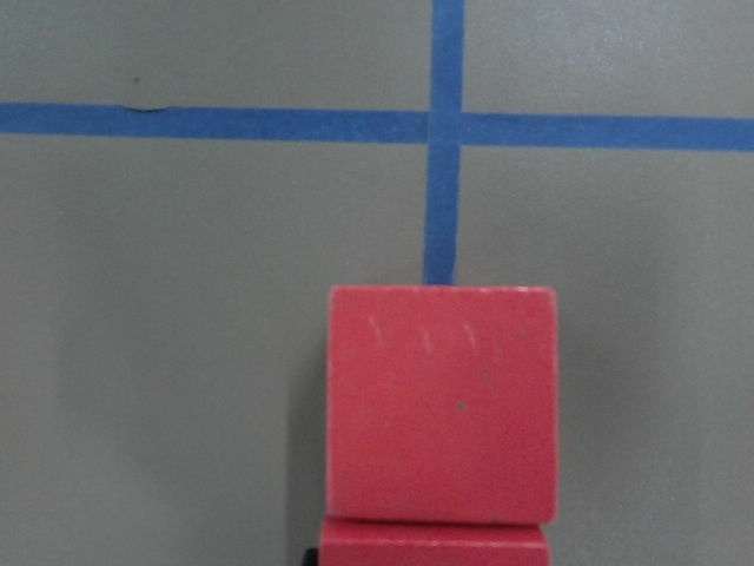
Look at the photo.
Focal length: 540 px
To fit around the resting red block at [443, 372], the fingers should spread 49 mm.
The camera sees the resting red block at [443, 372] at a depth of 119 mm.
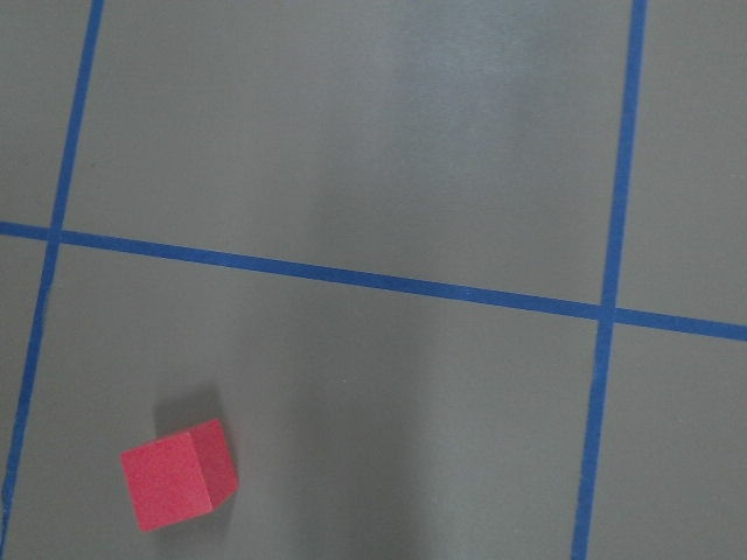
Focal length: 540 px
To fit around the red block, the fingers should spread 66 mm.
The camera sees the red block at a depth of 334 mm.
